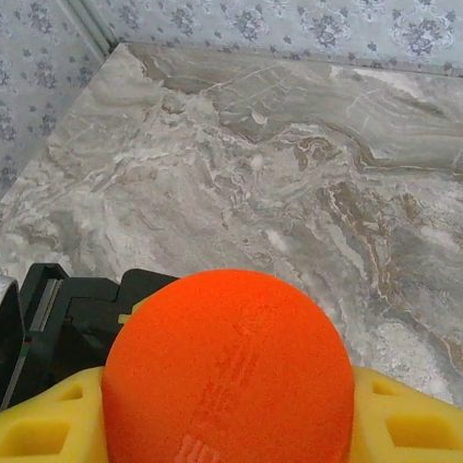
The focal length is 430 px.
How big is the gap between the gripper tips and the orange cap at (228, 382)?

Approximately 11 millimeters.

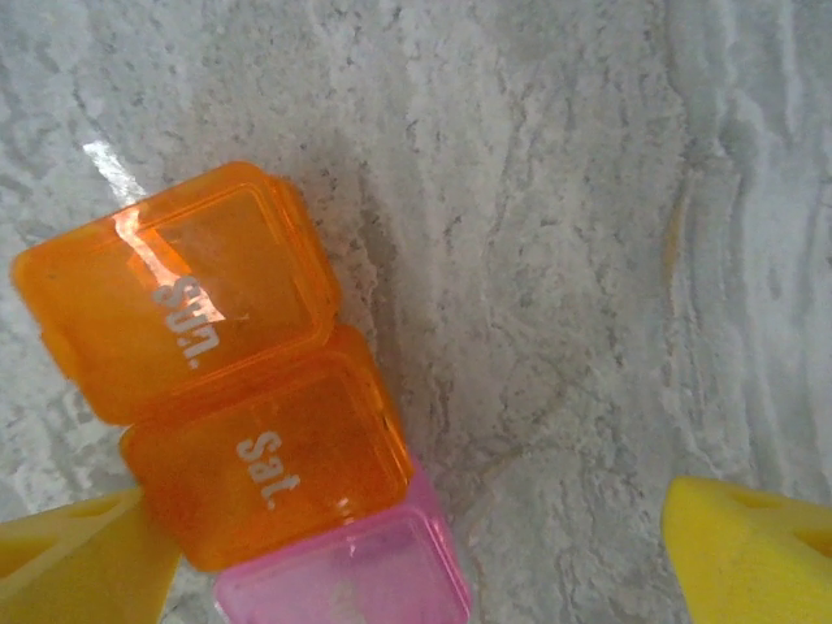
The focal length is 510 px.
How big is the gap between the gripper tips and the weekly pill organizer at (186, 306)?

Approximately 54 millimeters.

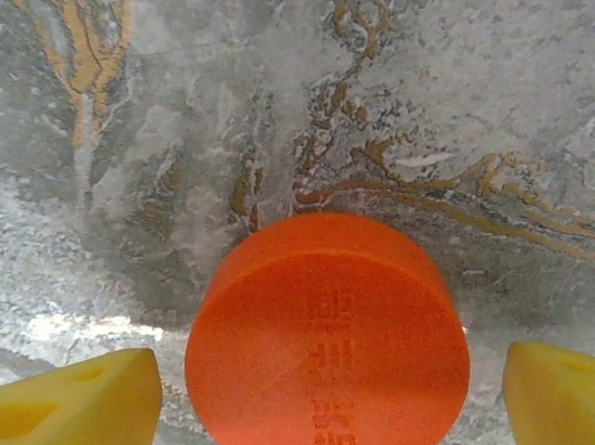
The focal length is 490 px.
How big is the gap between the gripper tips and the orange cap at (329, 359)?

Approximately 11 millimeters.

